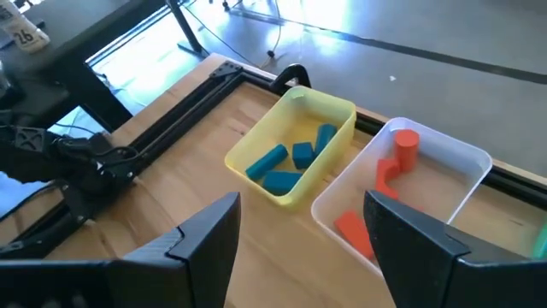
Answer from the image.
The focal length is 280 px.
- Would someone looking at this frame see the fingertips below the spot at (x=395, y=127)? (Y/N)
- Y
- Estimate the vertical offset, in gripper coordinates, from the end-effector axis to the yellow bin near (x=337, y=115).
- 4.4 cm down
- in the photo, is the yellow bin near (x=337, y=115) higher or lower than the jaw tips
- higher
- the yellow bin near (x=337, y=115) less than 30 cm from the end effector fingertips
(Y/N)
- N
